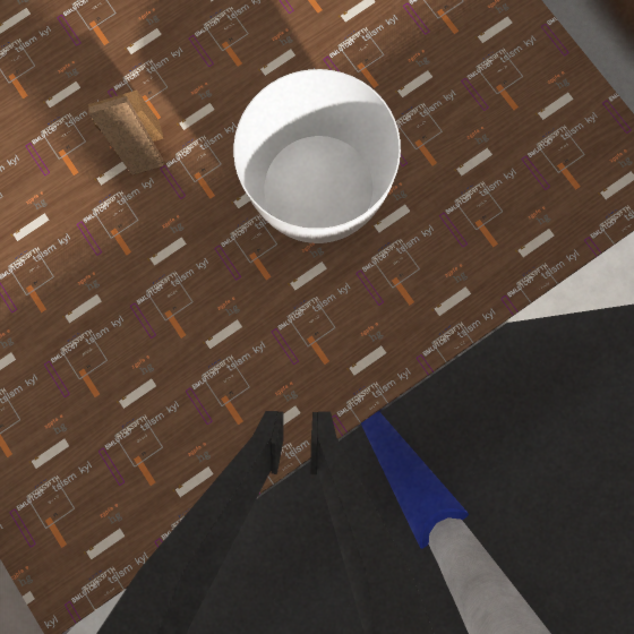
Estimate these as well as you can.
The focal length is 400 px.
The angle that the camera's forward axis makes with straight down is 5°.
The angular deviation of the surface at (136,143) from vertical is 24°.
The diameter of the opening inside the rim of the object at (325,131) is 0.201 metres.
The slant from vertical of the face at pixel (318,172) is 90°.
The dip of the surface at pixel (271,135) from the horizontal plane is 78°.
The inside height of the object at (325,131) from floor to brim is 0.122 metres.
